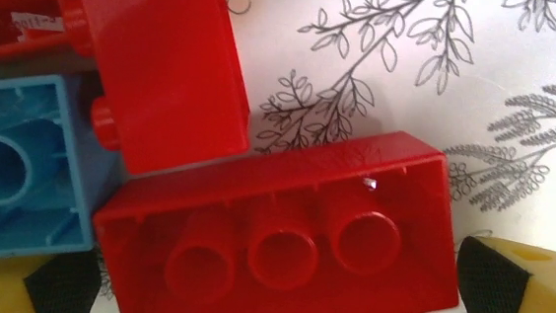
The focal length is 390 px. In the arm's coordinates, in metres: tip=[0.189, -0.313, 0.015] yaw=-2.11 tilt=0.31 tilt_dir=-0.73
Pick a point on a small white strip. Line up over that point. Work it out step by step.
Small white strip: pixel (36, 24)
Spot straight below the gripper: (274, 256)
Offset right in the picture: about -0.051 m
Offset up in the picture: about 0.057 m
Picture right, in the arm's axes = (cos(yaw), sin(yaw)) = (cos(-2.11), sin(-2.11)) = (-0.513, -0.858)
Picture up, in the arm's axes = (-sin(yaw), cos(yaw)) = (0.858, -0.513)
Move = offset right * picture right + offset up * picture up = -0.051 * (-0.513, -0.858) + 0.057 * (0.858, -0.513) = (0.075, 0.015) m
New position = tip + move = (0.189, -0.313) + (0.075, 0.015) = (0.264, -0.298) m
Distance to move = sqrt(0.075^2 + 0.015^2) = 0.076 m
Lined up before the move (within 0.02 m)? 0.076 >= 0.02, so no
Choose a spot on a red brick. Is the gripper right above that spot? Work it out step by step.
Red brick: pixel (146, 17)
Spot straight below the gripper: (274, 256)
Offset right in the picture: about -0.021 m
Offset up in the picture: about 0.055 m
Picture right, in the arm's axes = (cos(yaw), sin(yaw)) = (cos(-2.11), sin(-2.11)) = (-0.513, -0.858)
Picture up, in the arm's axes = (-sin(yaw), cos(yaw)) = (0.858, -0.513)
Move = offset right * picture right + offset up * picture up = -0.021 * (-0.513, -0.858) + 0.055 * (0.858, -0.513) = (0.058, -0.010) m
New position = tip + move = (0.189, -0.313) + (0.058, -0.010) = (0.247, -0.323) m
Distance to move = sqrt(0.058^2 + (-0.010)^2) = 0.059 m
Lined up (within 0.02 m)? 0.059 >= 0.02, so no
